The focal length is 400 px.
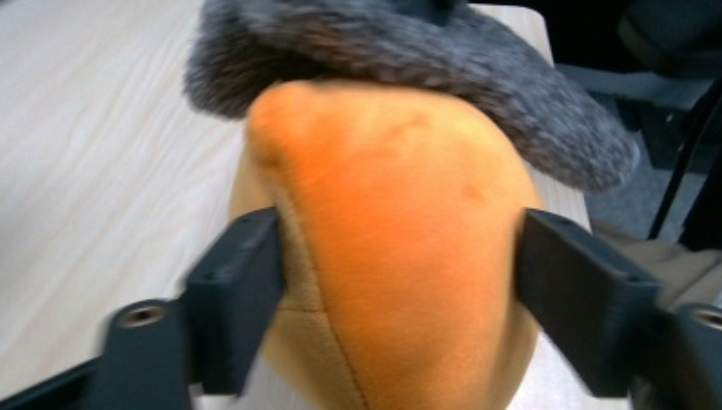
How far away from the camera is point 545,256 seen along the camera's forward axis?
0.276ft

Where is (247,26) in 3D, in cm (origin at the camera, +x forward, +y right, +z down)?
(11.9, -3.4, -5.4)

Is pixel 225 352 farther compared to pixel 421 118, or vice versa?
pixel 421 118

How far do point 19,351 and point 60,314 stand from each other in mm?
22

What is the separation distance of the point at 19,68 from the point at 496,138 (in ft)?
1.47

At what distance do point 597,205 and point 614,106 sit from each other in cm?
47.9

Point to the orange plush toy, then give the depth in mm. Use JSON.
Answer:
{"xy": [407, 229], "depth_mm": 83}

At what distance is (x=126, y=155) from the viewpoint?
281 mm

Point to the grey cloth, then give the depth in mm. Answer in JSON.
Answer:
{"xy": [416, 46], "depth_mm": 112}

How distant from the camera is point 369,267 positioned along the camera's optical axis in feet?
0.26

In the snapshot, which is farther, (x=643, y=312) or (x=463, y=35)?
(x=463, y=35)

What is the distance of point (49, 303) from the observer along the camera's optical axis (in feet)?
0.68

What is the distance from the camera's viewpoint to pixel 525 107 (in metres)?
0.13

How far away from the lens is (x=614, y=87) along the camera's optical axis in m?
1.30

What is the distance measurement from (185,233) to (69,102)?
0.627ft

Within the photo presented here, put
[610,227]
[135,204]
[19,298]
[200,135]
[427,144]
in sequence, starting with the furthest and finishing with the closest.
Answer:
[610,227]
[200,135]
[135,204]
[19,298]
[427,144]

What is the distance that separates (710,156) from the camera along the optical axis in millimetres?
1140

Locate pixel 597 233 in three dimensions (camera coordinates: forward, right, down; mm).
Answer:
(337, 205, 24)

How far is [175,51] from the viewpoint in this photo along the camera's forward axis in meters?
0.37
